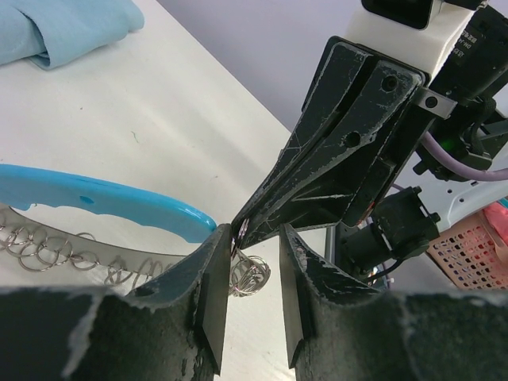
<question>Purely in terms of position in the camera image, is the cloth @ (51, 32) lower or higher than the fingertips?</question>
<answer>higher</answer>
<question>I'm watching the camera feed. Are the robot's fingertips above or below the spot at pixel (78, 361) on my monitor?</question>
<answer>above</answer>
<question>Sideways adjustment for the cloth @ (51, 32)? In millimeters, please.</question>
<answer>194 millimeters to the left</answer>
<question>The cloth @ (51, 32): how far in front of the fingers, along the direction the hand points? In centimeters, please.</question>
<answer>22.5 centimeters</answer>
